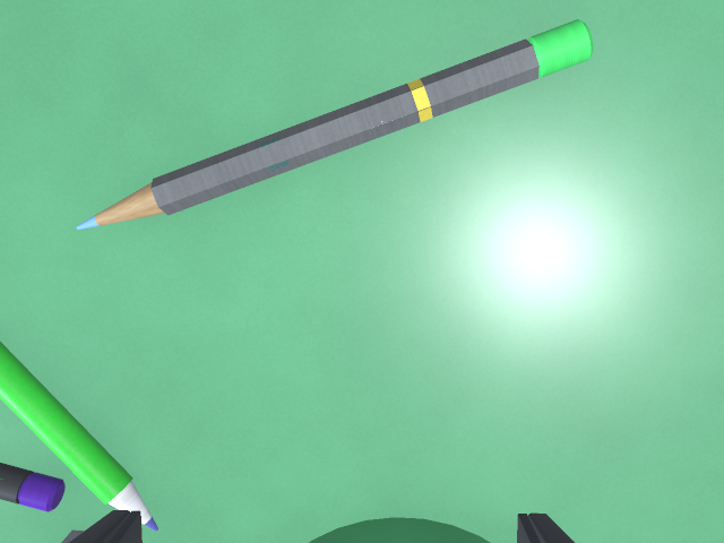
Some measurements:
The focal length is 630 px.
[INFO] the spot at pixel (226, 144) depth estimate: 6.7 inches
[INFO] lens-to-pencil at (355, 123) distance: 6.2 inches
[INFO] the spot at pixel (49, 48) distance to camera: 6.6 inches
[INFO] the pen at (11, 380) observed depth: 6.8 inches
[INFO] the spot at pixel (541, 196) depth (from camera): 6.6 inches
[INFO] the spot at pixel (414, 534) depth (from camera): 7.0 inches
